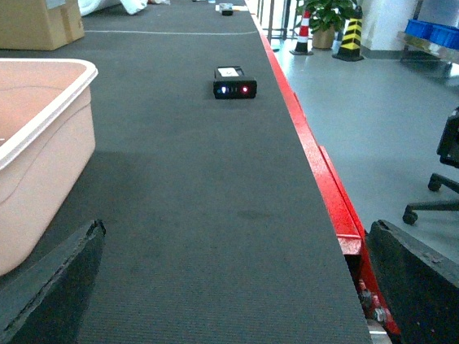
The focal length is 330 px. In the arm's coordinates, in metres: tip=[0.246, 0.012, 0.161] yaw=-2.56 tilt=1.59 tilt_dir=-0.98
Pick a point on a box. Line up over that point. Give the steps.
Box: pixel (11, 156)
Spot straight below the gripper: below the picture
Offset right in the picture: about -0.176 m
Offset up in the picture: about 0.160 m
Picture right, in the arm's axes = (cos(yaw), sin(yaw)) = (cos(-2.56), sin(-2.56)) = (-0.836, -0.549)
Picture up, in the arm's axes = (-sin(yaw), cos(yaw)) = (0.549, -0.836)
Move = offset right * picture right + offset up * picture up = -0.176 * (-0.836, -0.549) + 0.160 * (0.549, -0.836) = (0.235, -0.037) m
Target = tip + move = (0.246, 0.012) + (0.235, -0.037) = (0.481, -0.025) m
Length of the move = sqrt(0.235^2 + (-0.037)^2) = 0.238 m
Lined up before moving (within 0.02 m)? 0.238 >= 0.02, so no
